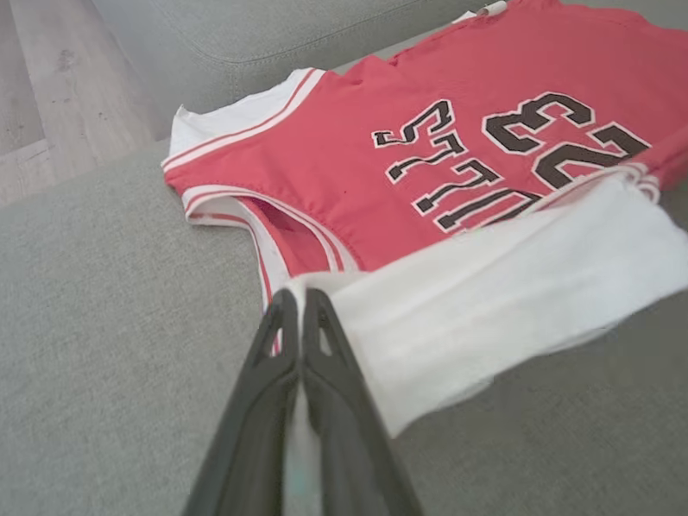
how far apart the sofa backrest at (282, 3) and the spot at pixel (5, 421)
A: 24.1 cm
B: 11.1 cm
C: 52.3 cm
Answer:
C
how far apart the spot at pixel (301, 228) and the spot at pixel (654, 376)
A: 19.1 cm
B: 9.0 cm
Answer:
A
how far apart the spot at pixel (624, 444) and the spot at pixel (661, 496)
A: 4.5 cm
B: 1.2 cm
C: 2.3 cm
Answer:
C
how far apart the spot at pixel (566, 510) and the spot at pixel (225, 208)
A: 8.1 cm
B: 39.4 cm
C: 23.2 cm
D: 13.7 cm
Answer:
C
